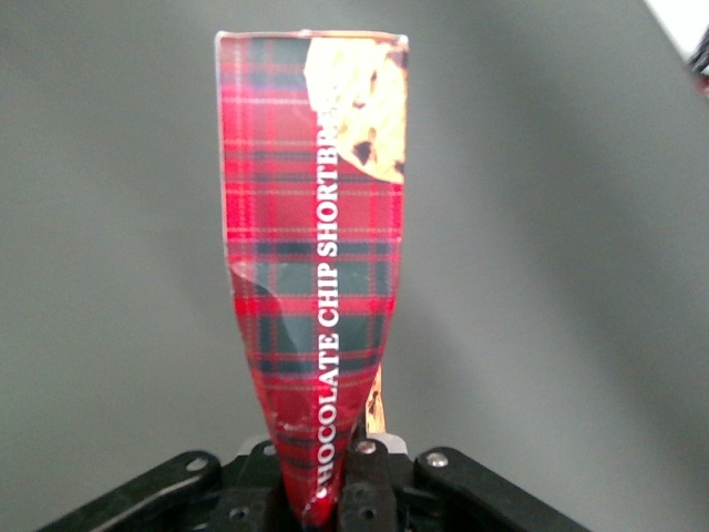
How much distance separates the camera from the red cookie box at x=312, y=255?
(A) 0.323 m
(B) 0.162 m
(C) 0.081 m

C

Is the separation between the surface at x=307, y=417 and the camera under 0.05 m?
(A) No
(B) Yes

A

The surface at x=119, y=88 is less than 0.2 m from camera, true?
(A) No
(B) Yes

A

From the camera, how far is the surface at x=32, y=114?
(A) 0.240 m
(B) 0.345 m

B

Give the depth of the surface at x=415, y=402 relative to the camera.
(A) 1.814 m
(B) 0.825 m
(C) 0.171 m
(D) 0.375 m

D

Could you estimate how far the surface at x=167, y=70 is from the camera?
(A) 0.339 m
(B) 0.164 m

A

